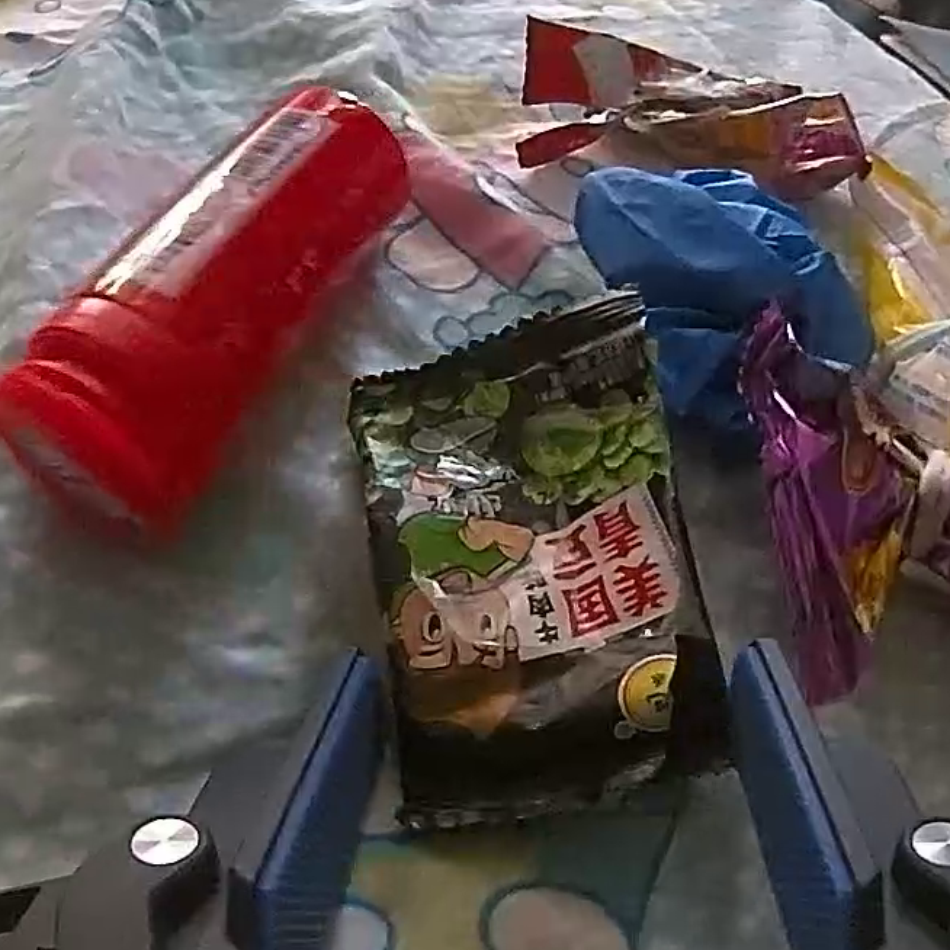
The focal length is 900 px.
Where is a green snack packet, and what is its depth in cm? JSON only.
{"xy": [552, 655], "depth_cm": 11.2}
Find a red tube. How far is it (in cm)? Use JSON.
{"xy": [125, 400], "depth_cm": 10.9}
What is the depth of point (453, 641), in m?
0.113
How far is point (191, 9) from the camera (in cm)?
20.4
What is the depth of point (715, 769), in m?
0.114
